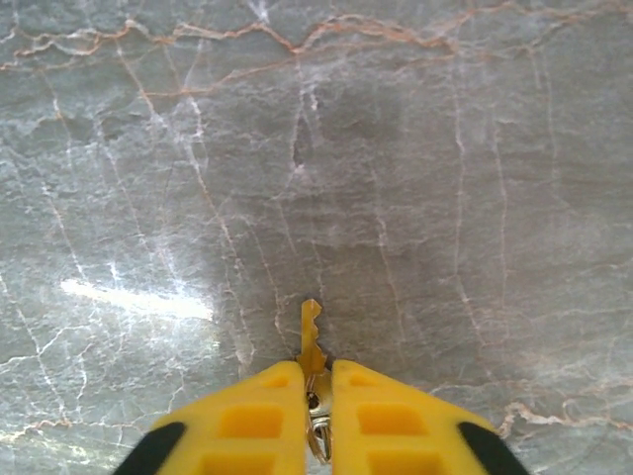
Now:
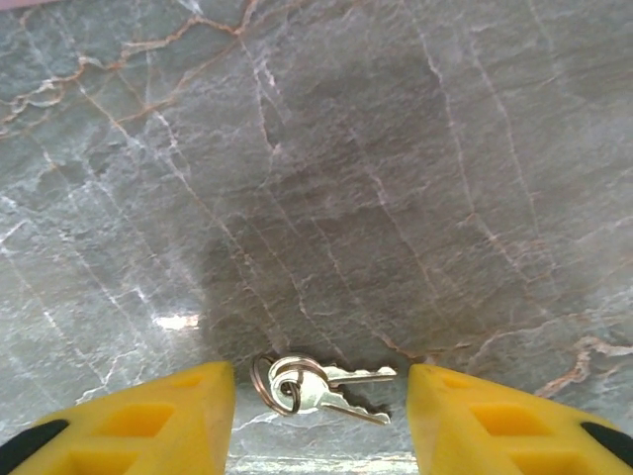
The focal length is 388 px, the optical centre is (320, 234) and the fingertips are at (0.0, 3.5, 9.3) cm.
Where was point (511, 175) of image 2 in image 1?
[495, 250]
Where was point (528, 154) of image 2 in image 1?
[514, 237]
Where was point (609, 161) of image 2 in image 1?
[573, 260]
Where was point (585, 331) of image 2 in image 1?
[516, 397]
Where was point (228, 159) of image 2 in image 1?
[249, 164]
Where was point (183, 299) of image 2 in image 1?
[158, 286]
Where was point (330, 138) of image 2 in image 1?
[352, 173]
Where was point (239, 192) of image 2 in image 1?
[250, 198]
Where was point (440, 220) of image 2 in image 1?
[426, 273]
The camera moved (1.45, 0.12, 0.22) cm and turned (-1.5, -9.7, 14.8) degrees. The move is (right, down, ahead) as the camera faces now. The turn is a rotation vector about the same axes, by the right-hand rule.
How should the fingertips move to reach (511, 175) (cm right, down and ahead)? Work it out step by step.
In image 1: (495, 250)
Lens distortion: small
Corrected for the turn = (495, 250) rotated by (1.5, 9.7, -14.8) degrees = (578, 182)
Disparity in x = 578 - 511 = 67 px
Pixels from centre = 578 - 320 = 258 px
Depth = (focal length × move right - pixels from centre × move ahead) / disparity = (388 × 1.45 - 258 × 0.22) / 67 = (562.6 - 56.76) / 67 = 505.84 / 67 = 7.5 cm
Right of the camera = (x - centre x) × depth / focal length = (511 - 320) × 7.5 / 388 = 3.7 cm
Down from the camera = (y - centre y) × depth / focal length = (175 - 234) × 7.5 / 388 = -1.1 cm
Offset = (right, down, depth) - fingertips = (3.7, -1.1, 7.5) - (0.0, 3.5, 9.3) = (3.7, -4.6, -1.8) cm
Between the fingers? no
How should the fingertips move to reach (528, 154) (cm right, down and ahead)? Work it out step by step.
In image 1: (514, 237)
Lens distortion: small
Corrected for the turn = (514, 237) rotated by (1.5, 9.7, -14.8) degrees = (596, 162)
Disparity in x = 596 - 528 = 68 px
Pixels from centre = 596 - 320 = 276 px
Depth = (focal length × move right - pixels from centre × move ahead) / disparity = (388 × 1.45 - 276 × 0.22) / 68 = (562.6 - 60.72) / 68 = 501.88 / 68 = 7.4 cm
Right of the camera = (x - centre x) × depth / focal length = (528 - 320) × 7.4 / 388 = 4.0 cm
Down from the camera = (y - centre y) × depth / focal length = (154 - 234) × 7.4 / 388 = -1.5 cm
Offset = (right, down, depth) - fingertips = (4.0, -1.5, 7.4) - (0.0, 3.5, 9.3) = (4.0, -5.0, -1.9) cm
Between the fingers? no
